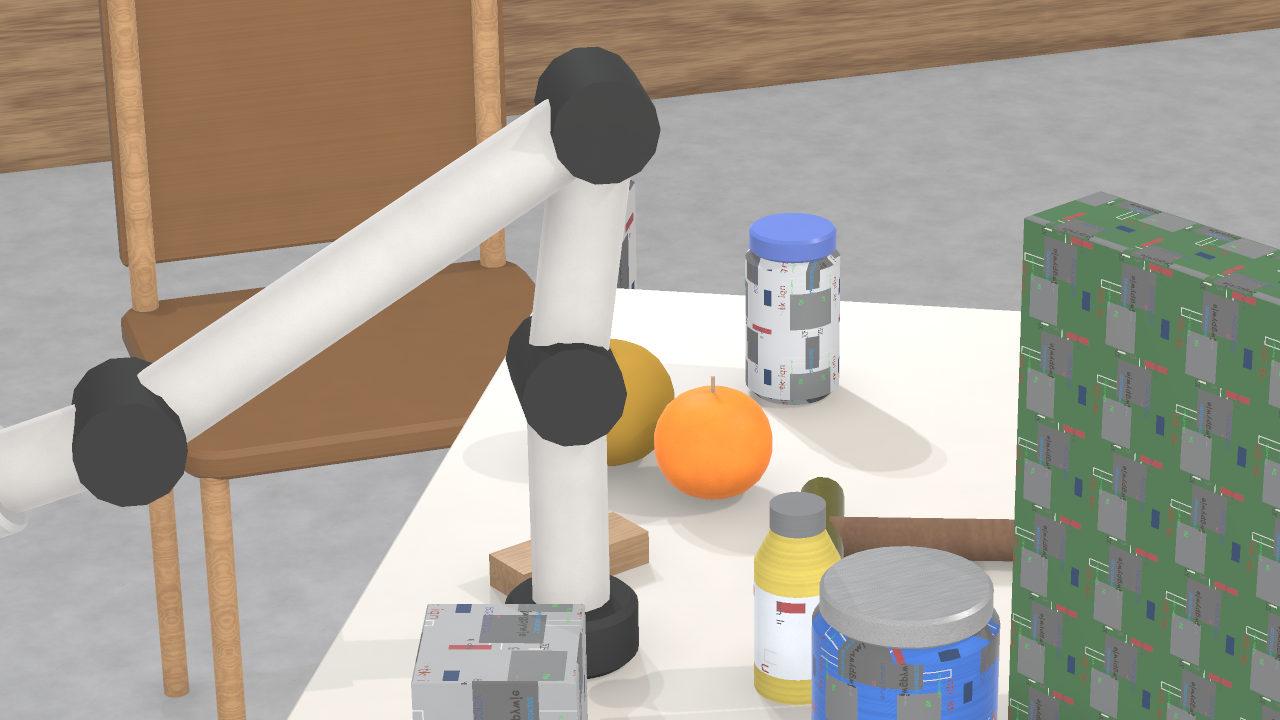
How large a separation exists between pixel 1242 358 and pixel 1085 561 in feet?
0.542

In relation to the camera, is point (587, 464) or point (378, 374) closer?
point (587, 464)

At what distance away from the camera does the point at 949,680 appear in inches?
58.64

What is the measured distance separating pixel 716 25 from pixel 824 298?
136.06 inches

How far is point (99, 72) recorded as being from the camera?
5.169 m

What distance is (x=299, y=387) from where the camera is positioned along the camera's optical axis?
3.179 meters

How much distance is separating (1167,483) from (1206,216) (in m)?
3.423

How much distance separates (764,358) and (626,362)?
0.137 meters

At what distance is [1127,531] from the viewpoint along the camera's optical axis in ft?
5.193

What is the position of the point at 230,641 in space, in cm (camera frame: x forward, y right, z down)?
(311.6, -39.8, 27.4)

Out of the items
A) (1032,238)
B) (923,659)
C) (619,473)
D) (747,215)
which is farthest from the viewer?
(747,215)

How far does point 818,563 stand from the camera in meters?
1.686

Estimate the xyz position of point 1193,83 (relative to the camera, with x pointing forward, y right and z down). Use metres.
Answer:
(5.517, 0.952, -0.476)

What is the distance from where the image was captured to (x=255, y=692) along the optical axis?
11.672 feet

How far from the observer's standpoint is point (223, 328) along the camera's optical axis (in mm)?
1596

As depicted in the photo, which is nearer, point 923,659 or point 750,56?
point 923,659

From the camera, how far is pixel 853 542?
73.08 inches
